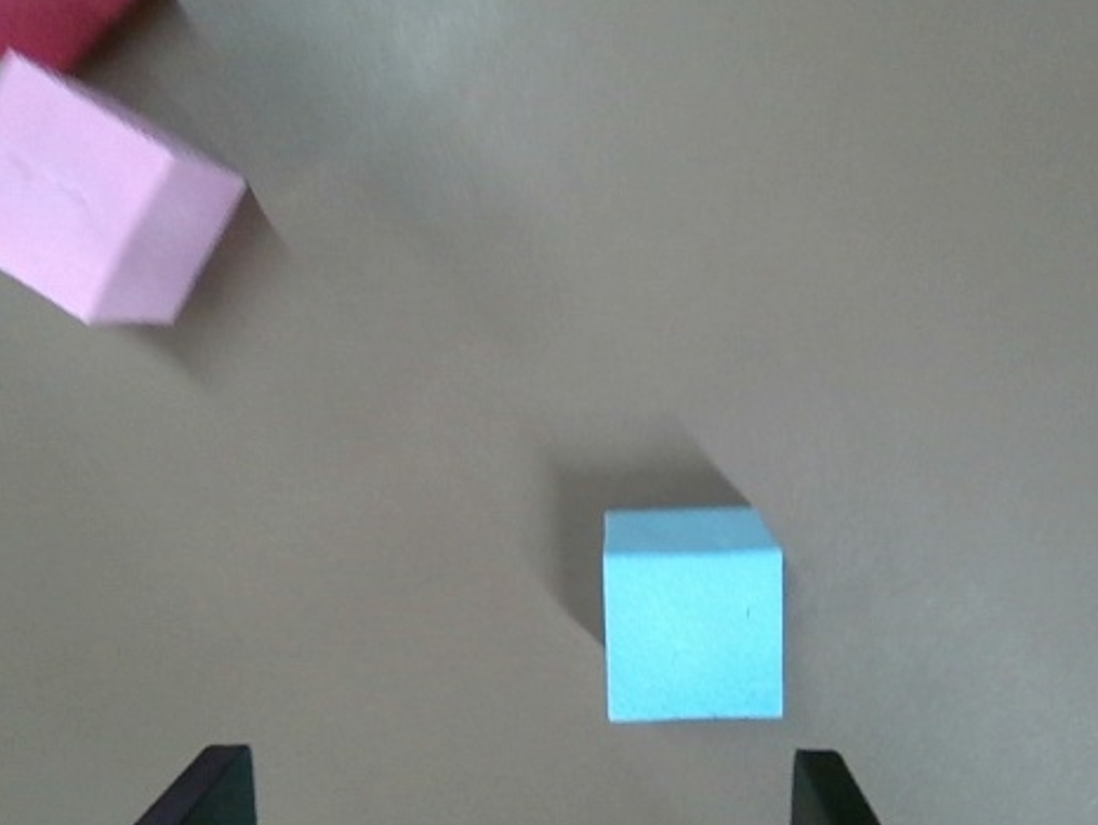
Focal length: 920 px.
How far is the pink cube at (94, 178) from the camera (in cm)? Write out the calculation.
Physical size ≈ 6.5 cm
Edge pixels: (32, 288), (131, 114)
Apparent size = √((131 − 32)² + (288 − 114)²) = 200 px
Depth = focal length × physical size ÷ apparent size = 920 × 6.5 ÷ 200 = 29.9 cm
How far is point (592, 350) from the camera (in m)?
0.353
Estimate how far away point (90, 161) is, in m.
0.290
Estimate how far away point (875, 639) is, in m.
0.368
